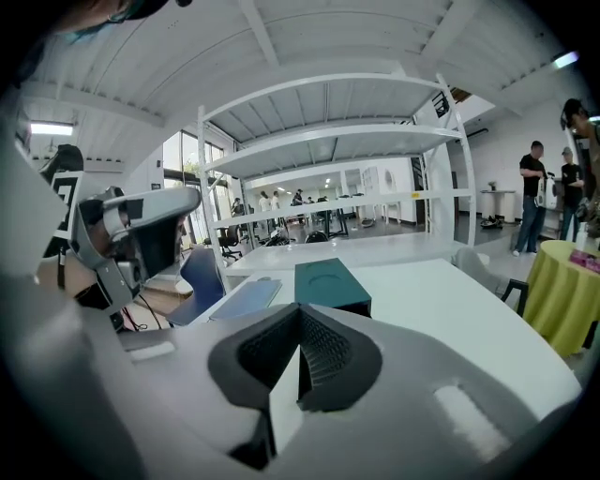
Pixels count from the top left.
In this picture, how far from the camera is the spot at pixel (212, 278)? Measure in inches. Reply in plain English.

The photo places the spot at pixel (212, 278) at a depth of 41 inches.

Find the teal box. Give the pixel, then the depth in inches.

(332, 284), 12 inches

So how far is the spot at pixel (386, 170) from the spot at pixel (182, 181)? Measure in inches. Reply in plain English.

A straight line from the spot at pixel (386, 170) to the spot at pixel (182, 181) would be 249 inches long.

